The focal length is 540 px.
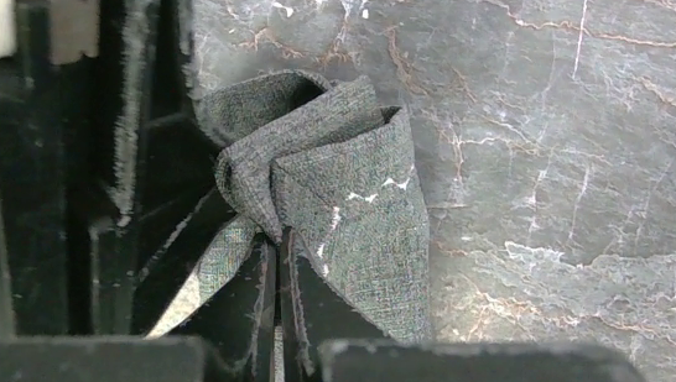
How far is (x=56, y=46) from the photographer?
6.2cm

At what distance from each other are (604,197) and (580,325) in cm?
4.8

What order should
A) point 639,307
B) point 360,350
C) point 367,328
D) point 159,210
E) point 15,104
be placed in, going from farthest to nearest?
point 639,307 → point 159,210 → point 367,328 → point 15,104 → point 360,350

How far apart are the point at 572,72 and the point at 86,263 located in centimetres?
18.3

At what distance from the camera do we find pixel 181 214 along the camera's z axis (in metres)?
0.135

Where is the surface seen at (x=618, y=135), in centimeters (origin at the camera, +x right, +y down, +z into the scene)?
(10.1, -2.0, 20.4)

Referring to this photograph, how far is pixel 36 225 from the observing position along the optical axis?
0.247 feet

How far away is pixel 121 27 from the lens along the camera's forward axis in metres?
0.073

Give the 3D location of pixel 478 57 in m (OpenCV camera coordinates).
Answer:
(0.053, -0.051, 0.211)

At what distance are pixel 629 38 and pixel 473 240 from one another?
93 millimetres

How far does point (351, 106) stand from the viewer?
173 millimetres

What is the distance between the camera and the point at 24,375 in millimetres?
31

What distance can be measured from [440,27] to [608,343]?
0.434 ft

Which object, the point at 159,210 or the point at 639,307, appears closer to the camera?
the point at 159,210

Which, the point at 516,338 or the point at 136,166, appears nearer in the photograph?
the point at 136,166

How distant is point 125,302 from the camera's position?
0.354 ft

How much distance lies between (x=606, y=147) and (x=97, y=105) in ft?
0.599

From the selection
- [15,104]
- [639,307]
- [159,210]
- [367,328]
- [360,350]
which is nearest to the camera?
[360,350]

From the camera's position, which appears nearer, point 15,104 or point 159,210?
point 15,104

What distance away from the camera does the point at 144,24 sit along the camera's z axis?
0.237 ft

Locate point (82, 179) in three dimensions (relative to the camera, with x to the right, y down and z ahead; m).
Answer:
(-0.045, -0.002, 0.090)

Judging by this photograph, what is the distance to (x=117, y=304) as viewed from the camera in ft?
0.347

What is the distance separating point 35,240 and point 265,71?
0.156 meters
